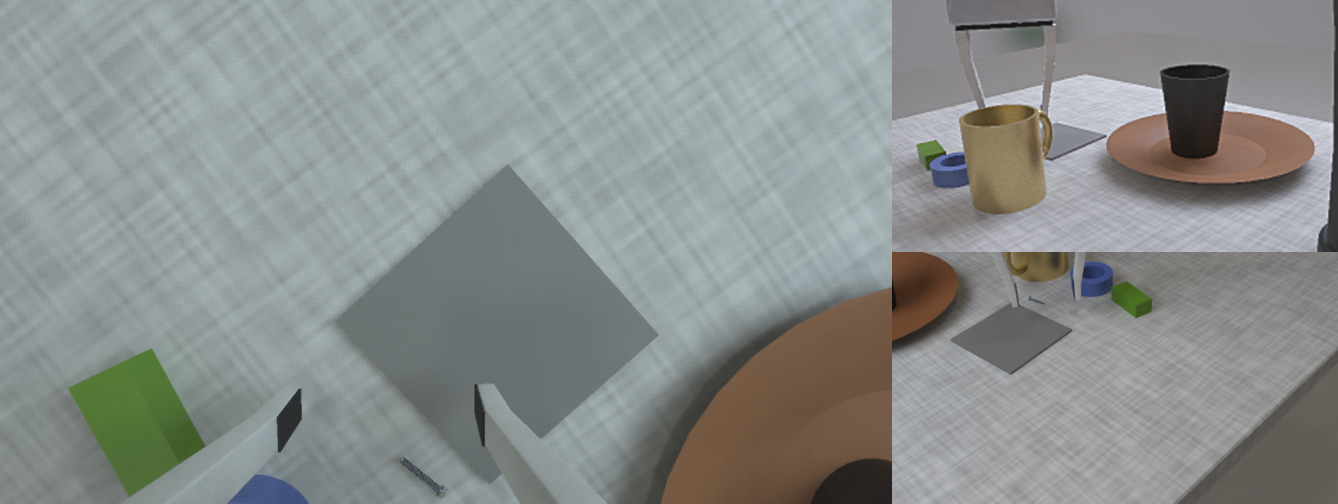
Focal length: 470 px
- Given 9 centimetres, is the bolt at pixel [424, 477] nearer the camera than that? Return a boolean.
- false
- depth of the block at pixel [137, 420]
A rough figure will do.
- 17 centimetres
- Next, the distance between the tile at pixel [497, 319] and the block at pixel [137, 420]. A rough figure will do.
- 14 centimetres
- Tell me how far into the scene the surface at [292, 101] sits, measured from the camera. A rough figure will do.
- 18 centimetres
